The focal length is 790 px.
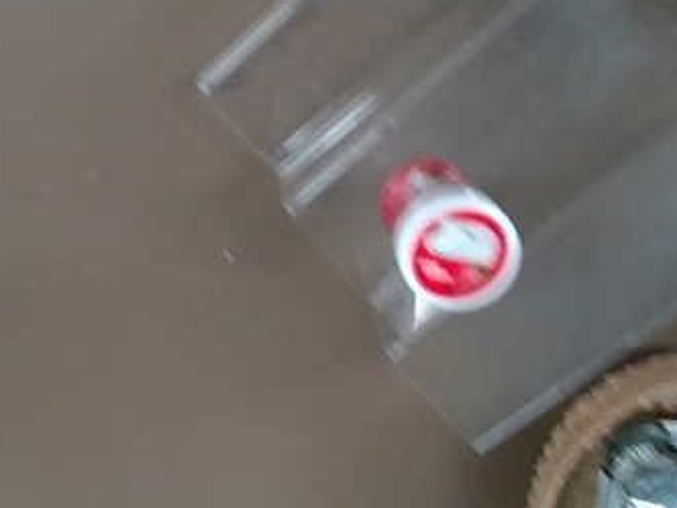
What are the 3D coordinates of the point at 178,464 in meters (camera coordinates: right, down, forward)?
(-0.124, 0.162, 0.595)

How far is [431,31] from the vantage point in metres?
0.501

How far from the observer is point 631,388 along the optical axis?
56.3cm

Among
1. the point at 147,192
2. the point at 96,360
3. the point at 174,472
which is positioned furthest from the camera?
the point at 174,472

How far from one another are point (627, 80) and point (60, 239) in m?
0.387

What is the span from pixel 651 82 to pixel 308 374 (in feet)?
0.981

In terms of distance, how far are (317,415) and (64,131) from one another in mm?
274

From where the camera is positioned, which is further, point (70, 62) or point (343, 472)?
point (343, 472)

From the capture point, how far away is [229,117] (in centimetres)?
51.0

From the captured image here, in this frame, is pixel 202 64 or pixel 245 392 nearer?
pixel 202 64

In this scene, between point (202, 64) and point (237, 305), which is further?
point (237, 305)

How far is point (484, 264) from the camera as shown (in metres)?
0.371

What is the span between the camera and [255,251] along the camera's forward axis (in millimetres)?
542

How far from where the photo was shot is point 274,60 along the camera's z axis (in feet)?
1.639

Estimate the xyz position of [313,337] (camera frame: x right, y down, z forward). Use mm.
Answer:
(-20, 60, 567)

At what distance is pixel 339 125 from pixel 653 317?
0.719 feet

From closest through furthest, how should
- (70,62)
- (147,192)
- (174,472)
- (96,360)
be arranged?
(70,62)
(147,192)
(96,360)
(174,472)

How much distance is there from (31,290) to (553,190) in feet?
1.202

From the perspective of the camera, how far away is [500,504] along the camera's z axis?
627mm

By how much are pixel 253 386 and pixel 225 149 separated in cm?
17.8

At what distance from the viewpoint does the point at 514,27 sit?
50.4 centimetres

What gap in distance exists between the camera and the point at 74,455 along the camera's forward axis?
586 millimetres

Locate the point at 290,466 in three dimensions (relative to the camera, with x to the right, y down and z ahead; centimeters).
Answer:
(-3.8, 16.2, 60.2)
